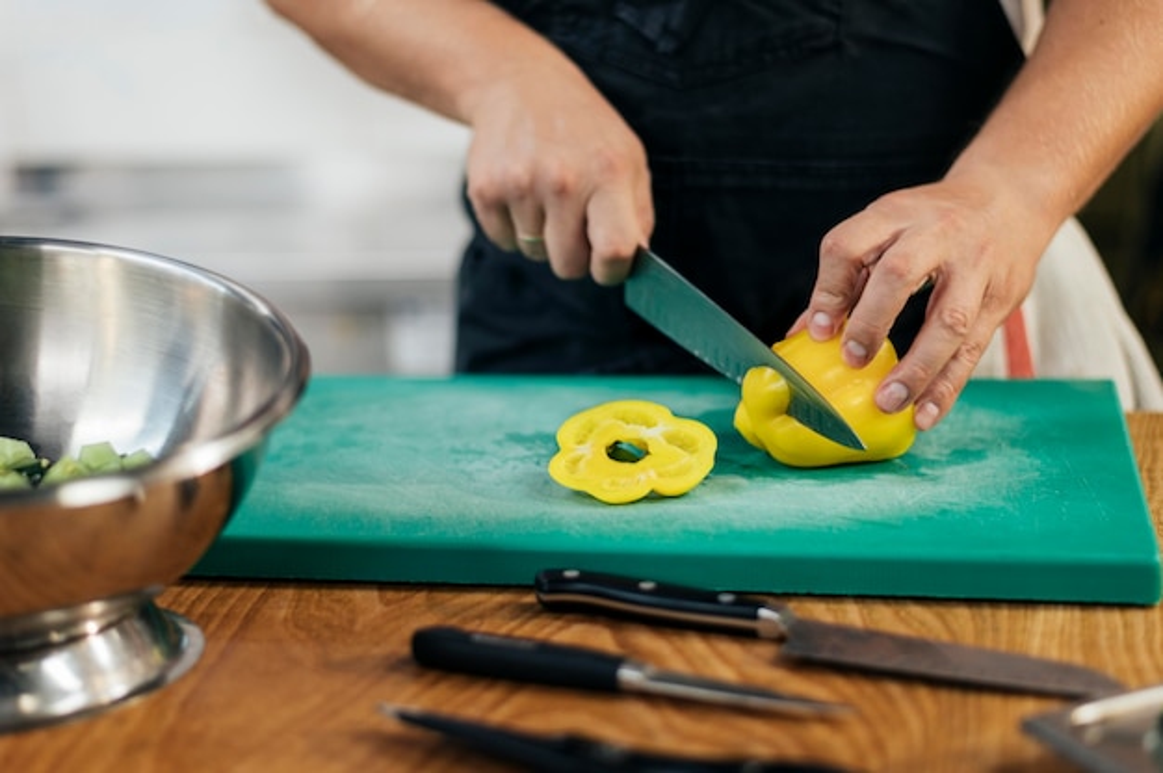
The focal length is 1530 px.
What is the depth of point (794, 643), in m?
1.01
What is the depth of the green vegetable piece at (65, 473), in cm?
102.9
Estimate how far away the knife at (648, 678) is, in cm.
95.9
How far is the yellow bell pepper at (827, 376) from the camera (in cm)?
131.5
